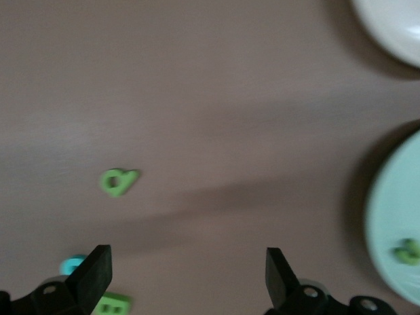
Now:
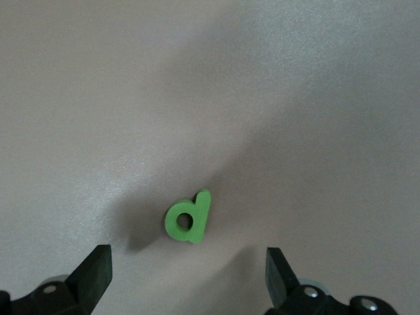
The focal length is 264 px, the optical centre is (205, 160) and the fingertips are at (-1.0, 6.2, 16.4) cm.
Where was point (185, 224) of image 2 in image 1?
[112, 183]
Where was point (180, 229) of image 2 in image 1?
[108, 185]
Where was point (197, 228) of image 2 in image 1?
[117, 189]
